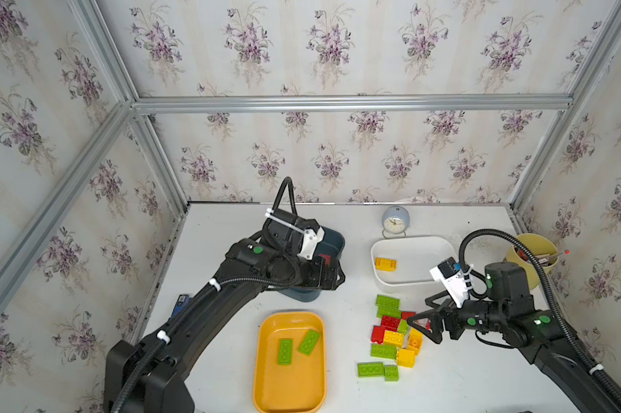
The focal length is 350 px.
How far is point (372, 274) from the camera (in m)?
0.98
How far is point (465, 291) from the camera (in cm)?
68.5
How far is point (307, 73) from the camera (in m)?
0.97
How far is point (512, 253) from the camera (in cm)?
92.6
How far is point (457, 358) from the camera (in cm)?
89.8
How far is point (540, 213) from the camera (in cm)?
119.3
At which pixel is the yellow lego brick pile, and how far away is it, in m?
(405, 358), 0.865 m
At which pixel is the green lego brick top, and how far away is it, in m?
(385, 306), 0.980 m
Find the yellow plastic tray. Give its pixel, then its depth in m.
(290, 350), 0.908 m
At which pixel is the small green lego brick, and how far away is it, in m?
(392, 372), 0.852 m
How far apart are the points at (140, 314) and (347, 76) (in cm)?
88.9
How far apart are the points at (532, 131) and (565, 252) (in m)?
0.41
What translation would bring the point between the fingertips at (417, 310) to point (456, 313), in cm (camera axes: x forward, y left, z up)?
-8.8, -5.5, 1.1
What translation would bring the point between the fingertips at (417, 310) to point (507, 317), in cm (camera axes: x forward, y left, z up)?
-15.9, -12.0, 1.8
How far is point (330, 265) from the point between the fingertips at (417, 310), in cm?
21.4
